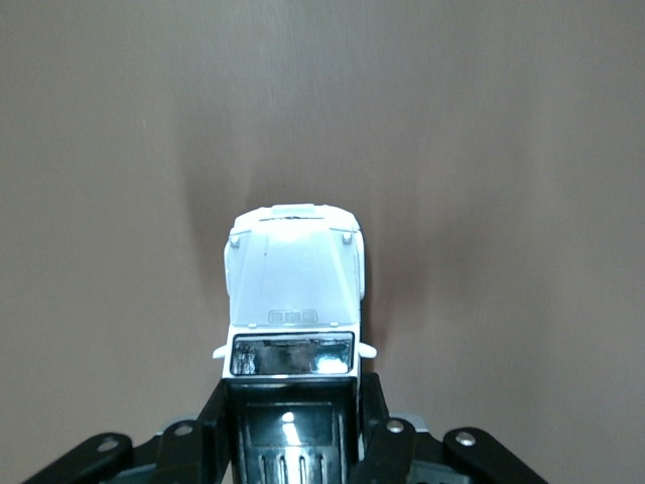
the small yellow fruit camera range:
Not in frame.
